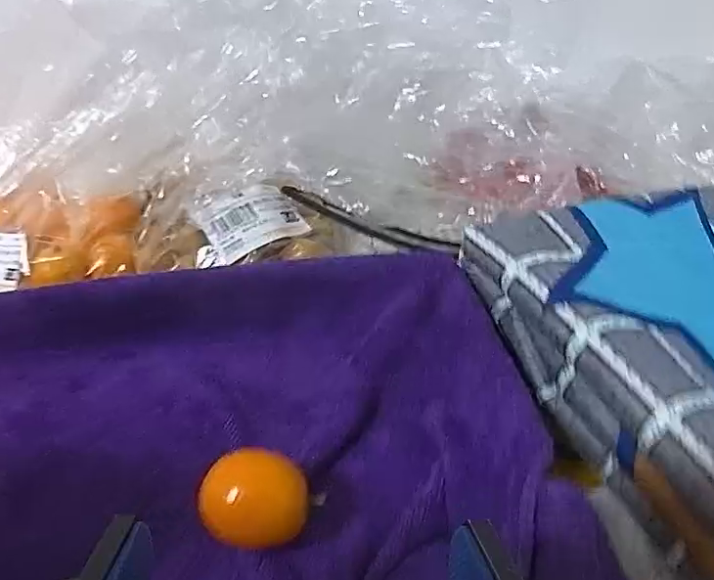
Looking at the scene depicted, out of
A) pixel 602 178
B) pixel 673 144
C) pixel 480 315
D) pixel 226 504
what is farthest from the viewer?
pixel 673 144

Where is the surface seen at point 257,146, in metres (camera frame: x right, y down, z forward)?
(-0.055, -0.083, 0.334)

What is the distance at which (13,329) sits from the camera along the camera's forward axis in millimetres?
255

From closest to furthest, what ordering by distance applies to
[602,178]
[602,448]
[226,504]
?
[226,504] < [602,448] < [602,178]

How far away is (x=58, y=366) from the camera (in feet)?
0.842

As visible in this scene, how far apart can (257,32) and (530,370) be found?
10.04 inches

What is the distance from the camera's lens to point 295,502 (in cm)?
17.1

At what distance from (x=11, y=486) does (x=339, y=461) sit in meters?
0.131

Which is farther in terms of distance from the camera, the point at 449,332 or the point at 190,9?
the point at 190,9

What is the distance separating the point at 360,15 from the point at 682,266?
8.84 inches

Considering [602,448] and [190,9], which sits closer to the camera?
[602,448]

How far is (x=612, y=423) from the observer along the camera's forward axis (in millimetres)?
191

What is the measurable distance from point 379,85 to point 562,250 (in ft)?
0.553

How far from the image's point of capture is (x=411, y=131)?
0.353m

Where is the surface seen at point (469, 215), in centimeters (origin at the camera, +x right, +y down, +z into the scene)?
(5.8, -3.9, 30.8)

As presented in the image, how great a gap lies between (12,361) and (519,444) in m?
0.230

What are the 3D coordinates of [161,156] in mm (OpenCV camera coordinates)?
(-115, -82, 343)

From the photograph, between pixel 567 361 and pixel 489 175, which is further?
pixel 489 175

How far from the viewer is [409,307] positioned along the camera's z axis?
25.3 cm

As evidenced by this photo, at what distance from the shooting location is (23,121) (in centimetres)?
34.8

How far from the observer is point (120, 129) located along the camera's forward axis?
34.5 centimetres

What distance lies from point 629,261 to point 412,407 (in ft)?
0.387

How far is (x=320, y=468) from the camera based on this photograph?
206 mm
